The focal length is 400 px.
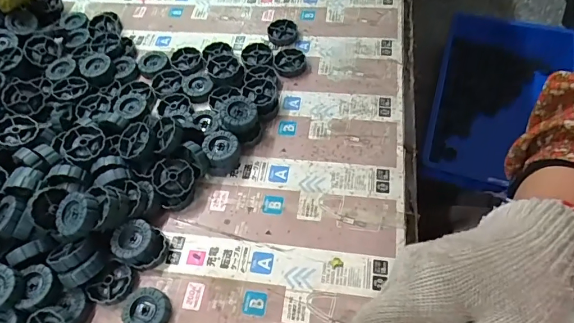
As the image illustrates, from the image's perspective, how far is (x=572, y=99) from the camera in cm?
31.0

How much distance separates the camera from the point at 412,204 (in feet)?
1.32

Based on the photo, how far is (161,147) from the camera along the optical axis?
40.5 cm

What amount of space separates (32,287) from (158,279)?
10.4 cm

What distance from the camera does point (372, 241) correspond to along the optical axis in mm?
371

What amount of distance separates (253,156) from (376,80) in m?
0.17

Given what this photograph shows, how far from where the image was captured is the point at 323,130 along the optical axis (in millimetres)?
441

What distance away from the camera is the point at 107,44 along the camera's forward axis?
1.681 ft

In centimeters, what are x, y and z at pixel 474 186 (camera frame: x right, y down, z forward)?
(47.0, 6.2, 100.2)

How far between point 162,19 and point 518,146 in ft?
1.55

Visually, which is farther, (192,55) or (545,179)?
(192,55)

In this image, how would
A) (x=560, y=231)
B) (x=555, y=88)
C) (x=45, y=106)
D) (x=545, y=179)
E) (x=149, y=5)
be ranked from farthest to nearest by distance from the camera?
(x=149, y=5) > (x=45, y=106) > (x=555, y=88) > (x=545, y=179) > (x=560, y=231)

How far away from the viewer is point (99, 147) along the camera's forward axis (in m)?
0.40

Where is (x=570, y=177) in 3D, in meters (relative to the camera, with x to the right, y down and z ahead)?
(0.191, 0.011, 0.270)

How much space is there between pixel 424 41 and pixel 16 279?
3.735ft

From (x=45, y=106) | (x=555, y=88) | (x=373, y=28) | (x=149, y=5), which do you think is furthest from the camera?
(x=149, y=5)

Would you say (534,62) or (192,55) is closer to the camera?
(192,55)

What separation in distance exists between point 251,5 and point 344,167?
29.0cm

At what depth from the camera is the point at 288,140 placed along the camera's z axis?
44.1cm

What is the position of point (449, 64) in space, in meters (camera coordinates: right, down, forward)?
(0.461, -0.273, 1.137)

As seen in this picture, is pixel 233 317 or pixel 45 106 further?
pixel 45 106

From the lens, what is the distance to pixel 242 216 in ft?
1.30

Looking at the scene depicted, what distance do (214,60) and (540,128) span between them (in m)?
0.34
